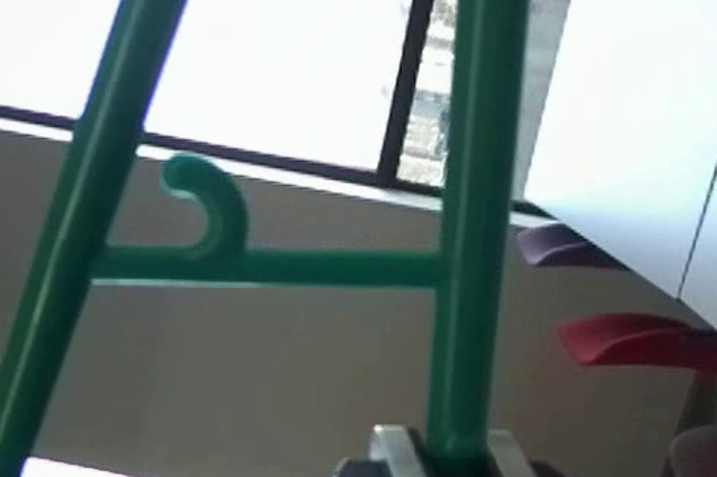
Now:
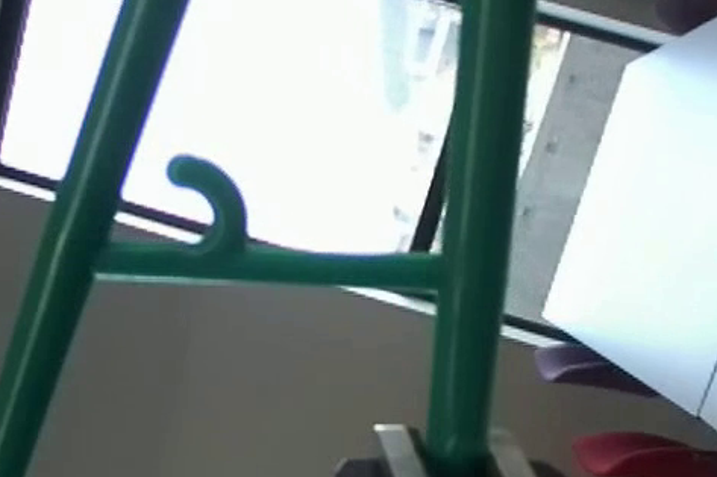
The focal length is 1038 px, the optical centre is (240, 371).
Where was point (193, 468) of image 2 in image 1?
[186, 388]
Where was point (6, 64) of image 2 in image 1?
out of view
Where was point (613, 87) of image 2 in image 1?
out of view
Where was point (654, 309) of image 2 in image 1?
[630, 186]
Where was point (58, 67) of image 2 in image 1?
out of view
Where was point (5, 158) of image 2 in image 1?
out of view
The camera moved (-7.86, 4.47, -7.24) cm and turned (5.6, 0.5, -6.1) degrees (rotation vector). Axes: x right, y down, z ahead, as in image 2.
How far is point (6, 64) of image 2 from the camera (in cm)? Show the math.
Same point in image 1: out of view, so can't triangulate
Depth by eye ≈ 360.7 cm
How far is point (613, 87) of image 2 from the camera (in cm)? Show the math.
Same point in image 1: out of view, so can't triangulate
Depth by eye ≈ 340.7 cm
